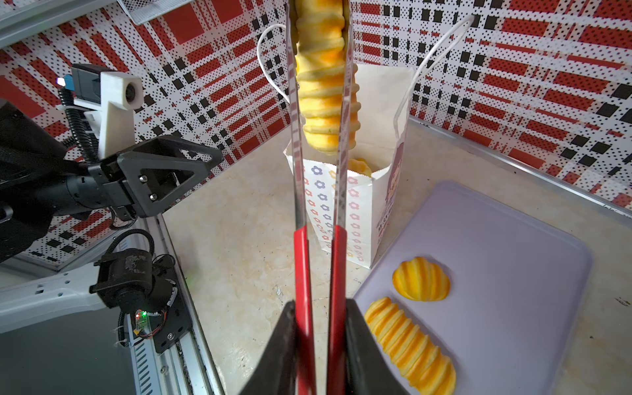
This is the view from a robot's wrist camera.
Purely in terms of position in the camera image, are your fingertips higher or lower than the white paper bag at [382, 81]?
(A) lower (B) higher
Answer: (A) lower
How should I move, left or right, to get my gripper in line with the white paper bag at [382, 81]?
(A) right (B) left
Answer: (A) right
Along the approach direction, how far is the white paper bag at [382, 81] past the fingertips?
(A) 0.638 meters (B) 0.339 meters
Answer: (B) 0.339 meters
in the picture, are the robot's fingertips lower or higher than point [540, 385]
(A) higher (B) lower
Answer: (A) higher
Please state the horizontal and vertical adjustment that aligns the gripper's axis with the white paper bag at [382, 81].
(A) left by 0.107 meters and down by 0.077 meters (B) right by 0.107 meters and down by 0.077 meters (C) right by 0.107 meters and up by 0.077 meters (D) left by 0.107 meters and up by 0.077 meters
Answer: (C) right by 0.107 meters and up by 0.077 meters
